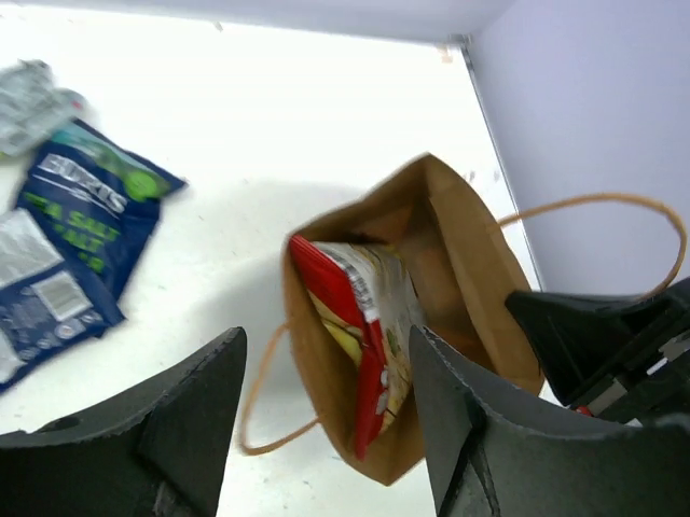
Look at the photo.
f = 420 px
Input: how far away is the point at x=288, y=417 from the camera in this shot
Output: 0.470 meters
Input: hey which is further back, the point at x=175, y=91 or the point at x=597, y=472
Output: the point at x=175, y=91
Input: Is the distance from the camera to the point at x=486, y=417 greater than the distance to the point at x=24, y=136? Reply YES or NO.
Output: NO
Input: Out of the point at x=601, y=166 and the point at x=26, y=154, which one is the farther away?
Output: the point at x=601, y=166
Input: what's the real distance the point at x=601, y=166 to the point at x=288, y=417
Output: 0.603 meters
